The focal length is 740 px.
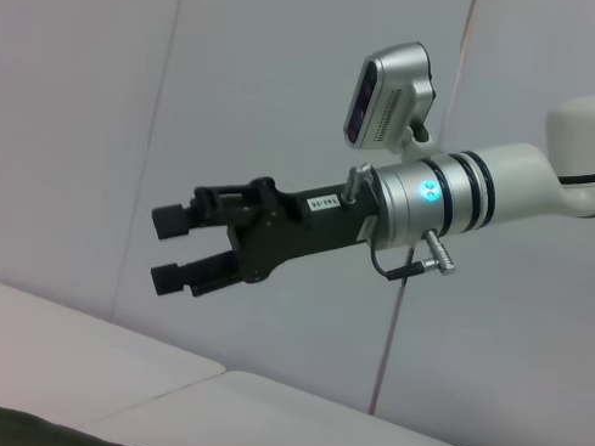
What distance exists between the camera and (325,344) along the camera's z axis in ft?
2.817

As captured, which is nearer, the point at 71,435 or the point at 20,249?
the point at 71,435

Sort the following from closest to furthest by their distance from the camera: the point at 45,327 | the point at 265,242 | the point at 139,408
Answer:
1. the point at 265,242
2. the point at 139,408
3. the point at 45,327

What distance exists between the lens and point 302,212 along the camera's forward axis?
477 millimetres

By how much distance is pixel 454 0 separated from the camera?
792mm

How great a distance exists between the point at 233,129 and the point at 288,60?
0.352 feet

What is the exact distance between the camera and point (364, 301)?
0.842 meters

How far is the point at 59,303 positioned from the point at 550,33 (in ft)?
2.271

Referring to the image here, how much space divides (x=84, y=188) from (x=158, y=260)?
0.469 ft

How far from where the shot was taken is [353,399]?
0.842 meters

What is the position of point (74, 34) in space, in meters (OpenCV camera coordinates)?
(-0.288, -0.244, 0.961)

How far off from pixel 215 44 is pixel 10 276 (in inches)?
17.04

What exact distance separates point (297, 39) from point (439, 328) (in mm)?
366

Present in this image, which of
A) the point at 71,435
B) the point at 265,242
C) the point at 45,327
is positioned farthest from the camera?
the point at 45,327

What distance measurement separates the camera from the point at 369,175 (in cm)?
49.2

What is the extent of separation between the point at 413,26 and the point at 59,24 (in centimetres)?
46.6

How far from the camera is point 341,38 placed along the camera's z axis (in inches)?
33.02

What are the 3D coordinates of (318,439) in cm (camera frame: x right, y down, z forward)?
(2.0, 21.0, 72.2)

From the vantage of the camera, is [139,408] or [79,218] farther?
[79,218]

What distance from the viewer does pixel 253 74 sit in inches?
34.64

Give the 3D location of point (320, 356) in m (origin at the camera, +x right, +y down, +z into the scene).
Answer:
(0.027, 0.155, 0.861)

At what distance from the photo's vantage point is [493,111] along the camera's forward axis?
78.4 cm
